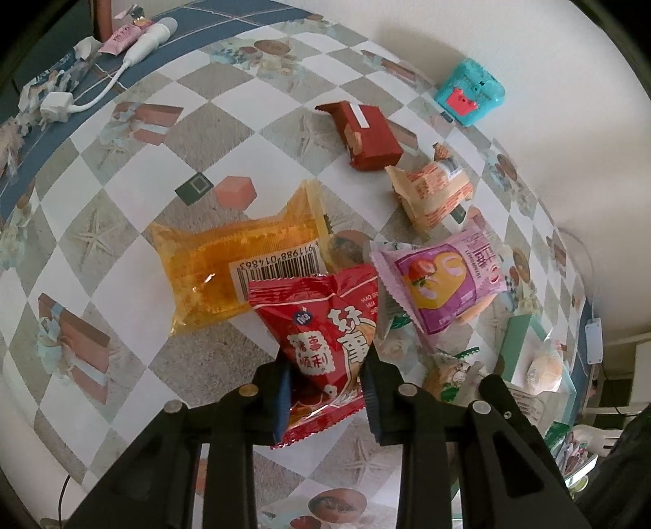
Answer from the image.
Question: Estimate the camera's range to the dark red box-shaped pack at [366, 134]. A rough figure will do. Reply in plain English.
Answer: Measured from the camera, the dark red box-shaped pack at [366, 134] is 0.18m away.

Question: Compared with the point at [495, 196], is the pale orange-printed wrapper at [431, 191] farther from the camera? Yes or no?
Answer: no

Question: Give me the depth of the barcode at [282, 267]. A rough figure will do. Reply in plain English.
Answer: The barcode at [282, 267] lies at roughly 0.12m from the camera.

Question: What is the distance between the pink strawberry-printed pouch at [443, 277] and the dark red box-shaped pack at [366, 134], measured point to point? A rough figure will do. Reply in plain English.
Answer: The distance of the pink strawberry-printed pouch at [443, 277] from the dark red box-shaped pack at [366, 134] is about 0.13m.

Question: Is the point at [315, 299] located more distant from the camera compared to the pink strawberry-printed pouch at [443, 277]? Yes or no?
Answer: no

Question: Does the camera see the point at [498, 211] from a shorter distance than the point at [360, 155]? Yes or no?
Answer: no

